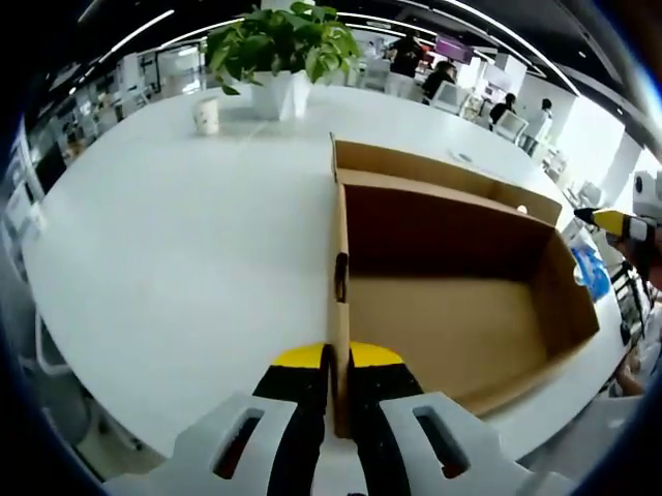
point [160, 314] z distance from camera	0.154 m
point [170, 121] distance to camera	0.479 m
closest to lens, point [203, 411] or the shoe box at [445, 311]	point [203, 411]
